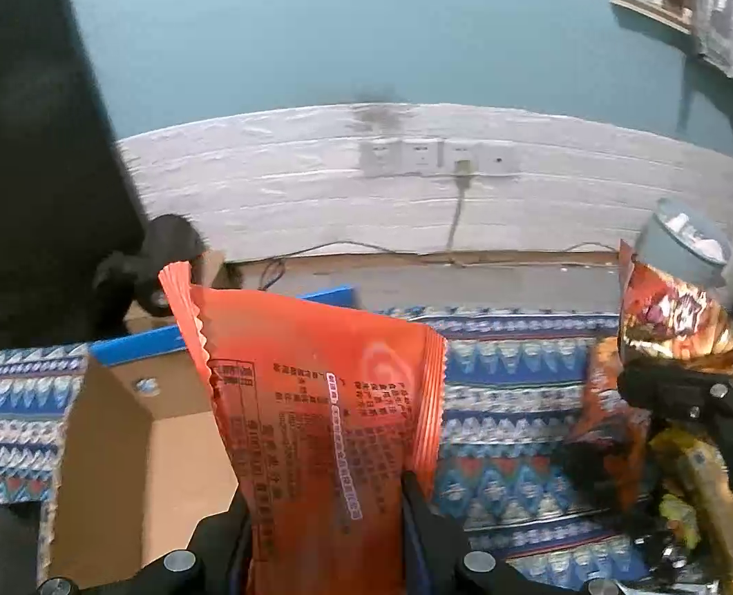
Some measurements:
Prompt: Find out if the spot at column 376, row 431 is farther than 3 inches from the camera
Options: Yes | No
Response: Yes

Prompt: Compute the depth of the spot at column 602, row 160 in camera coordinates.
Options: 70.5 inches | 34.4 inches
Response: 34.4 inches

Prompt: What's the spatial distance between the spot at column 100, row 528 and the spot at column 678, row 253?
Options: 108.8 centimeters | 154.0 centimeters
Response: 108.8 centimeters

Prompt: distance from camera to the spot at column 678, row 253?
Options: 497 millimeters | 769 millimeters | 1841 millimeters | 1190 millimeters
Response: 769 millimeters

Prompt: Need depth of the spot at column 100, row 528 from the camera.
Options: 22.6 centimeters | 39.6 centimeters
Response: 22.6 centimeters

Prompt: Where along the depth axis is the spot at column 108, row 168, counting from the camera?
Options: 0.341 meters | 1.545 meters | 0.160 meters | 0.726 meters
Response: 0.726 meters

